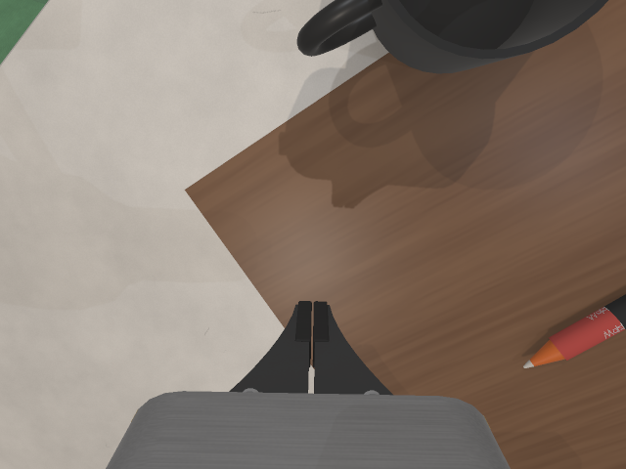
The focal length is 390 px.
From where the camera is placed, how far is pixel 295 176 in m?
0.239

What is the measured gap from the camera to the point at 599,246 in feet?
0.766

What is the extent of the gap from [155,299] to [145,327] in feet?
0.088

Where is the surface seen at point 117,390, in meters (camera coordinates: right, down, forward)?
(-0.157, 0.125, 0.311)

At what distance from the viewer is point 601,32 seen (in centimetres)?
19.8

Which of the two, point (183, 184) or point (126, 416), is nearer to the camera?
point (183, 184)

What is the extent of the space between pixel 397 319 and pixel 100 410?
0.839 feet

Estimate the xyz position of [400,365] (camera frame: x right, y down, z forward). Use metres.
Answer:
(0.062, 0.093, 0.275)

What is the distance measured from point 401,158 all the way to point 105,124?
7.22 inches

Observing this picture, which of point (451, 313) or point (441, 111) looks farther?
point (451, 313)

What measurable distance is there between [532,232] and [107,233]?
276 mm

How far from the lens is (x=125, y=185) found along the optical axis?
0.253 m

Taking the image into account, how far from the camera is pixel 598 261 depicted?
0.236 metres

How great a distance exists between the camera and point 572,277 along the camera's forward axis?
24.1 cm

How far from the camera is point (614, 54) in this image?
20.0cm

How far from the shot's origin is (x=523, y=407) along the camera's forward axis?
10.87 inches

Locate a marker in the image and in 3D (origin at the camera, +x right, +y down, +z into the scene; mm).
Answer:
(583, 334), at (166, 61, 238)

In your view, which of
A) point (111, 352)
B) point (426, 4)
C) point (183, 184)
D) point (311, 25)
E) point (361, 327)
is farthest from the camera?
point (111, 352)
